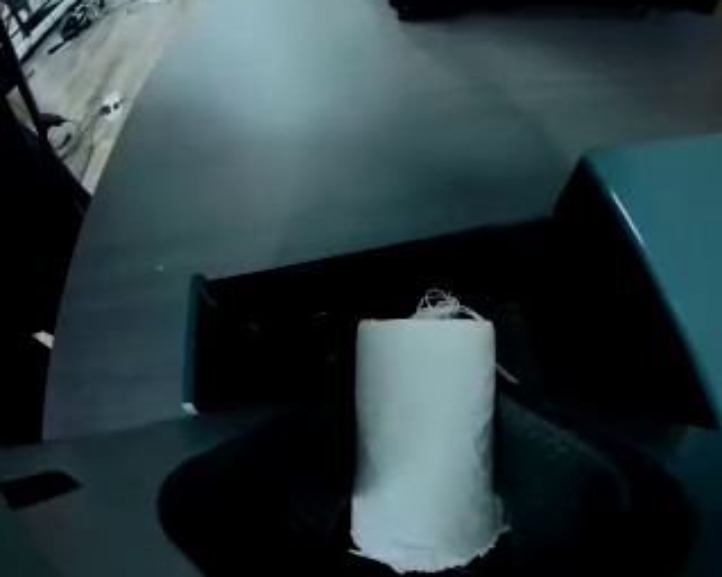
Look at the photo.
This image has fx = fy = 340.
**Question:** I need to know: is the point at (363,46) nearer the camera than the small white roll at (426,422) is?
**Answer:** Nope.

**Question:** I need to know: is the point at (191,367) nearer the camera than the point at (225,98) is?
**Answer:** Yep.

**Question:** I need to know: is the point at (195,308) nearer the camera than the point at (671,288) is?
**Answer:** Nope.

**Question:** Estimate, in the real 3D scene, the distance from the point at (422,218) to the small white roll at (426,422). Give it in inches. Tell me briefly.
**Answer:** Approximately 4.1 in.

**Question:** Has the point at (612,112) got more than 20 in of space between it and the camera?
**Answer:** Nope.

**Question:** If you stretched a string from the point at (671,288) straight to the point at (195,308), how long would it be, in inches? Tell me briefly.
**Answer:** 5.8 in or so.

